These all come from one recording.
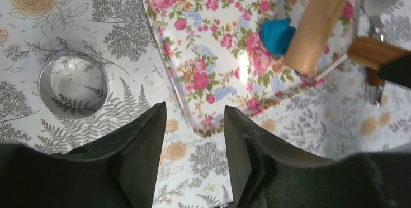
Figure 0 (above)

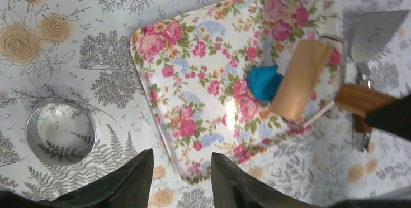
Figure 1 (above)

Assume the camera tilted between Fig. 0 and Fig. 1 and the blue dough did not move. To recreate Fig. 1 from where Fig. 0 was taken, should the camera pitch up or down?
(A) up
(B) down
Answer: (A)
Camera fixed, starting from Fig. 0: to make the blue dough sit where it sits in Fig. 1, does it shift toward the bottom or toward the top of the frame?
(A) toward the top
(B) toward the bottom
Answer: (B)
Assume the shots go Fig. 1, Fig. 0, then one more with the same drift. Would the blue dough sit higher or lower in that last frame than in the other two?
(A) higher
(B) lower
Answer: (A)
